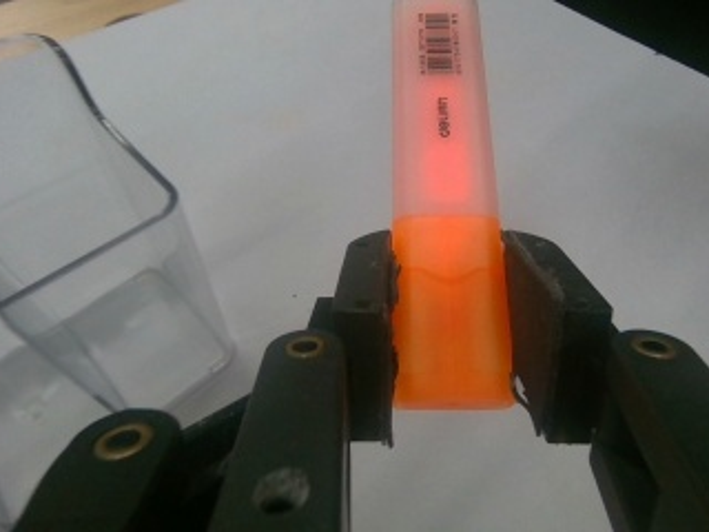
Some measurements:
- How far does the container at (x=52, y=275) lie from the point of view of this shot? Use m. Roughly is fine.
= 0.11
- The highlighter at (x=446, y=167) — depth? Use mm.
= 95
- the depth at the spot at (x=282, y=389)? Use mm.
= 63
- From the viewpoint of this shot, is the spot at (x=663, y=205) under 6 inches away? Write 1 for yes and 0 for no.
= 0
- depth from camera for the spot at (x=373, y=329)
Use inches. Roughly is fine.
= 3
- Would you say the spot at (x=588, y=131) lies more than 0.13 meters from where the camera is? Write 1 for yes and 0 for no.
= 1
